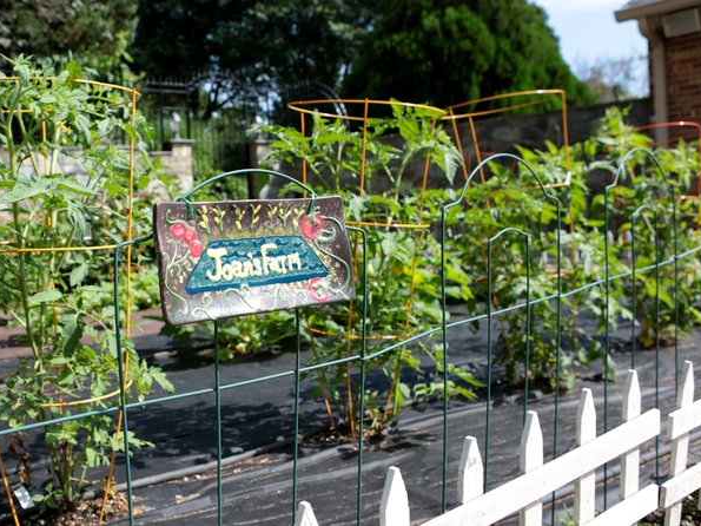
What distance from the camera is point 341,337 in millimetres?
3137

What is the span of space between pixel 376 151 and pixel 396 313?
0.62 meters

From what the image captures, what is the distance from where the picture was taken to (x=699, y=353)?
4.64m

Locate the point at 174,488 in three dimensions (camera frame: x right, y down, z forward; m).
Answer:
(-0.59, 0.76, 2.65)

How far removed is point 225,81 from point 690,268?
53.0ft

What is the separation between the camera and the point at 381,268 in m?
2.98

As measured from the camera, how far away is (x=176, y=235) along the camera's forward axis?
61.4 inches

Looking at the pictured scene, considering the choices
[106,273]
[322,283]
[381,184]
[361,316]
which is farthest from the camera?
[381,184]

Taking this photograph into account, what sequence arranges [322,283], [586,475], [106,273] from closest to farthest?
[322,283] → [586,475] → [106,273]

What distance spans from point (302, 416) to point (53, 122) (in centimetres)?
182

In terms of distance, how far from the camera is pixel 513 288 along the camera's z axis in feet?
12.2

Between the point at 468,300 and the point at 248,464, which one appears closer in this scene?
the point at 248,464

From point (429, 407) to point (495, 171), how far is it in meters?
1.13

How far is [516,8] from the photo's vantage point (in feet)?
41.8

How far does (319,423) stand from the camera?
3.32 meters

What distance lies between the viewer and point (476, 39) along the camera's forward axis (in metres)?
12.2

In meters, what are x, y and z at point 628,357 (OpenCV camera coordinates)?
(1.61, 0.55, 4.62)

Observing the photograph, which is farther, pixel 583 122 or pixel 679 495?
pixel 583 122

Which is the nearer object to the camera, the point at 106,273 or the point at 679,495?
the point at 679,495

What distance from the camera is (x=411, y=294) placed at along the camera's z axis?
3025 mm

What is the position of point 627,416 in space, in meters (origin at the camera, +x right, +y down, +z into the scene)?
(0.85, 0.47, 2.44)

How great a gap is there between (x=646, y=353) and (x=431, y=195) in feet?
7.83

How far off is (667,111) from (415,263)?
5942mm
